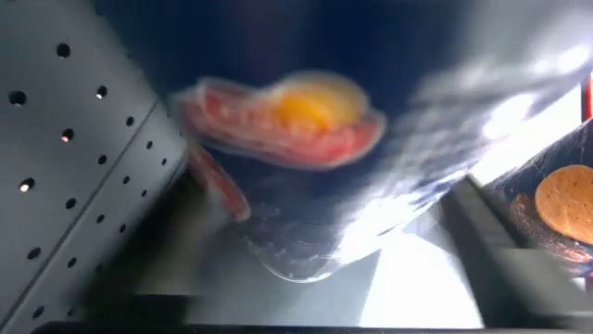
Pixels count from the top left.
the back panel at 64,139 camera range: 0.123 m
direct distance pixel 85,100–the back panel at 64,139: 0.018 m
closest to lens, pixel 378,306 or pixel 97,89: pixel 97,89
